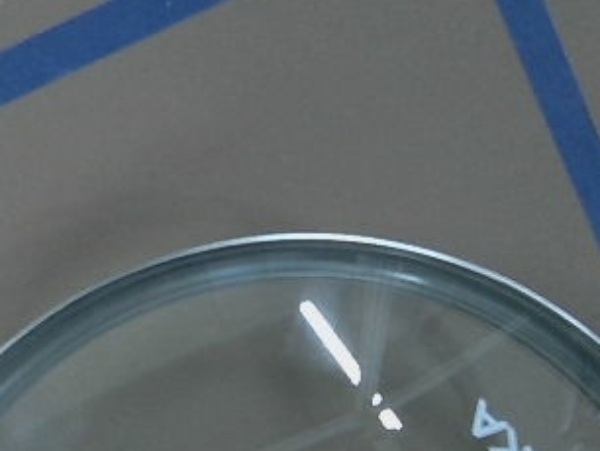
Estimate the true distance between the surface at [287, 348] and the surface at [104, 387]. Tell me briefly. About 42 millimetres, straight-line.
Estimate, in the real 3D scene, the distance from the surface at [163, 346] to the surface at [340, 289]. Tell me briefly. Just about 41 millimetres.
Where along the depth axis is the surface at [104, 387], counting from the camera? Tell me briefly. It's about 199 millimetres away.
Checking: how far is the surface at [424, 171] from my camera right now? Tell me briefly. The surface at [424, 171] sits about 208 millimetres away.
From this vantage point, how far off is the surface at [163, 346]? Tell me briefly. The surface at [163, 346] sits about 201 millimetres away.
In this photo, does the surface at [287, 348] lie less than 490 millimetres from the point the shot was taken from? Yes.
